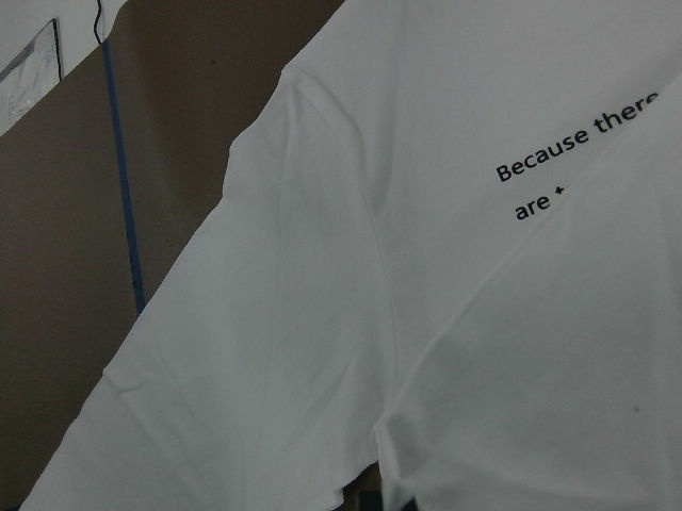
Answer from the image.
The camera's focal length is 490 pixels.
camera range to the spot at pixel 420,218: 280 mm
the spot at pixel 39,145 observed depth: 516 mm
camera depth of the spot at pixel 181,291: 370 mm
